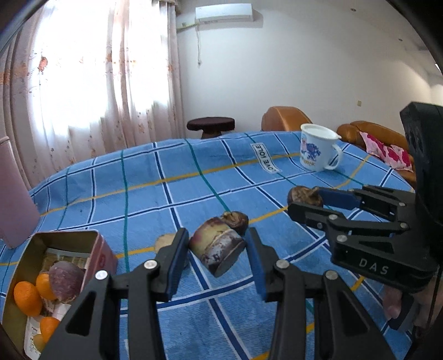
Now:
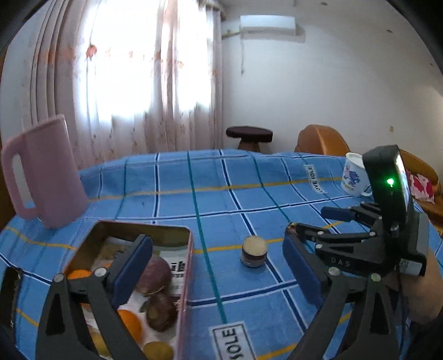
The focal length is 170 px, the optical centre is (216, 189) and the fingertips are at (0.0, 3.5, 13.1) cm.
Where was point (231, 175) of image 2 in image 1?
[165, 167]
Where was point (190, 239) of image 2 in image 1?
[96, 244]
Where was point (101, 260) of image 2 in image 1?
[43, 272]
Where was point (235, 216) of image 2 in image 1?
[164, 212]
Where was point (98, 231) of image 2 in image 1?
[35, 244]
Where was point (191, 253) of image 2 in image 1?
[96, 258]
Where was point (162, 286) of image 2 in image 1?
[74, 294]
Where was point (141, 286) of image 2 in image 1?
[56, 294]
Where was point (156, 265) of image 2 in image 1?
[64, 273]
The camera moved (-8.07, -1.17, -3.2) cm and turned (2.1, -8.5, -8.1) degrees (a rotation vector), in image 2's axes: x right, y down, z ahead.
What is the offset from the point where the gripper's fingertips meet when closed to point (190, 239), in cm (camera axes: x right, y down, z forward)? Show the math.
In image 1: (96, 244)
Lens distortion: too large to triangulate
Estimated depth ≈ 18.3 cm
Right of the camera ≈ -2.9 cm
Down from the camera ≈ 5.7 cm
Offset = (right, down, depth) - fingertips = (-2.9, 5.7, 18.3) - (0.0, 3.5, 13.1) = (-2.9, 2.2, 5.2) cm
Between the fingers? no
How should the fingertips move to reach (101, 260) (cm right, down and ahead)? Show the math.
In image 1: (43, 272)
Lens distortion: too large to triangulate
Estimated depth ≈ 18.7 cm
Right of the camera ≈ -16.5 cm
Down from the camera ≈ 10.2 cm
Offset = (right, down, depth) - fingertips = (-16.5, 10.2, 18.7) - (0.0, 3.5, 13.1) = (-16.5, 6.7, 5.6) cm
Between the fingers? no
